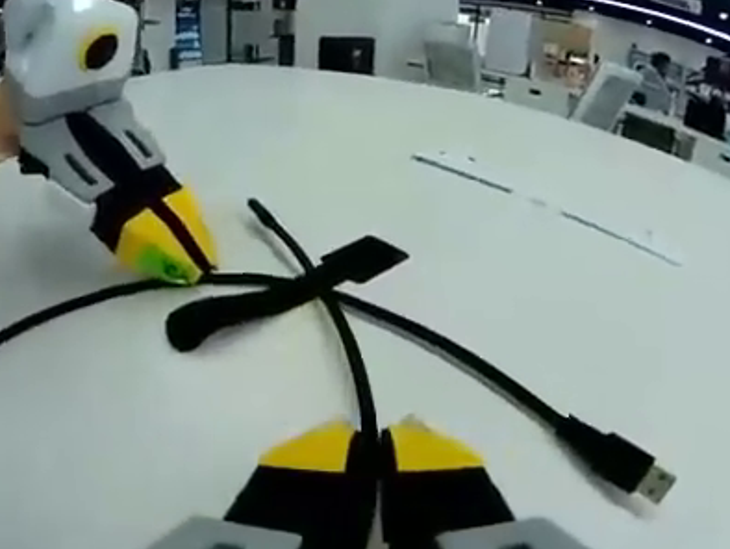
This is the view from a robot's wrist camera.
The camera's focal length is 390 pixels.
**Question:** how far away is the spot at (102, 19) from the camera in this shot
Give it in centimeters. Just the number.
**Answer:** 13.8

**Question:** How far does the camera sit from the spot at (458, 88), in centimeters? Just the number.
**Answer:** 222.4

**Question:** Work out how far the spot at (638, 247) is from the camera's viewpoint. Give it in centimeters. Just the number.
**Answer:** 26.8

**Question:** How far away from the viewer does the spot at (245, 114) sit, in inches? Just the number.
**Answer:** 22.9

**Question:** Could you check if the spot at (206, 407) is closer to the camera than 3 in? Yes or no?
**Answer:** no

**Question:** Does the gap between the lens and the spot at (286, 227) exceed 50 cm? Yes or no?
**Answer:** no

